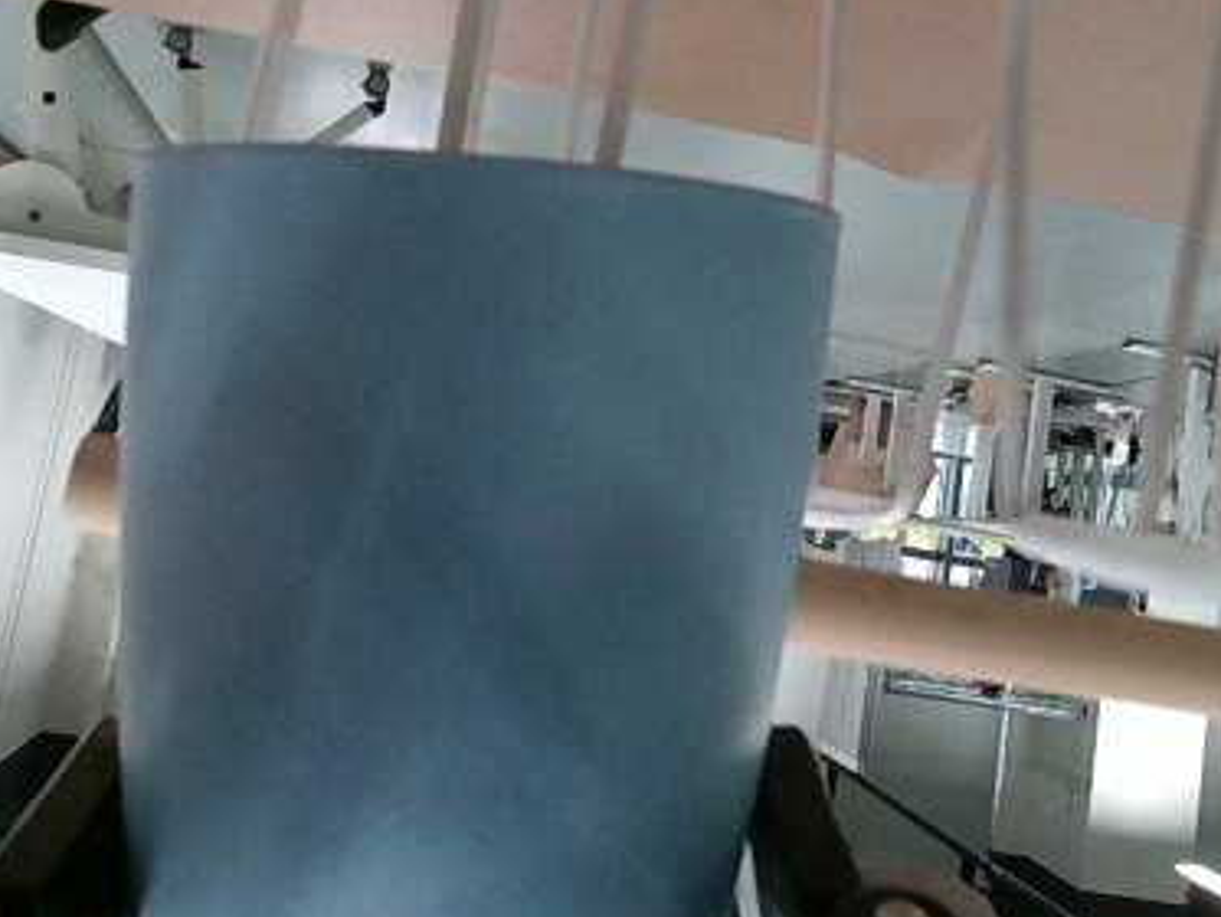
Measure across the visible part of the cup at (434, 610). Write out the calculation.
Actual size ≈ 6.2 cm
Edge pixels: (124, 599), (784, 624)
Size in the image = √((784 - 124)² + (624 - 599)²) = 660 px
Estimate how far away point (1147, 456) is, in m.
0.220
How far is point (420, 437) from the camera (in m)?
0.101
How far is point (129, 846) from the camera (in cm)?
12.8
